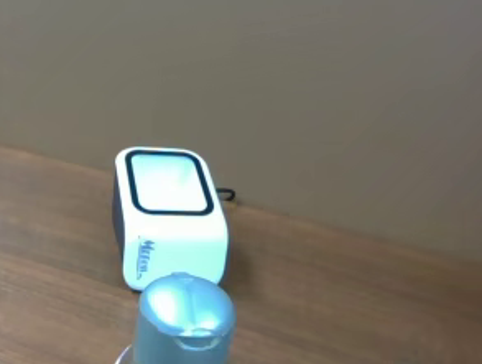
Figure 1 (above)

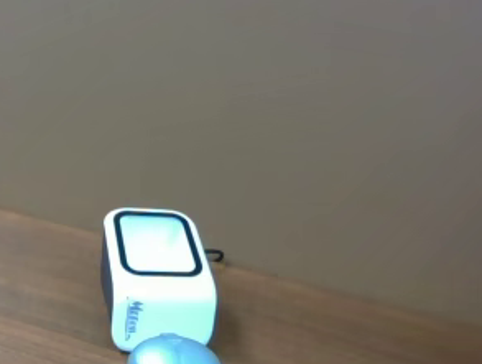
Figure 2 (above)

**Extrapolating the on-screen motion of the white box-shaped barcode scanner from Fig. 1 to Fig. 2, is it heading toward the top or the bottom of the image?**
the bottom

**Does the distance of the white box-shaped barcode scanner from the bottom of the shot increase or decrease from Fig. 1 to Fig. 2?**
decrease

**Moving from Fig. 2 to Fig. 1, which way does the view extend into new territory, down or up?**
down

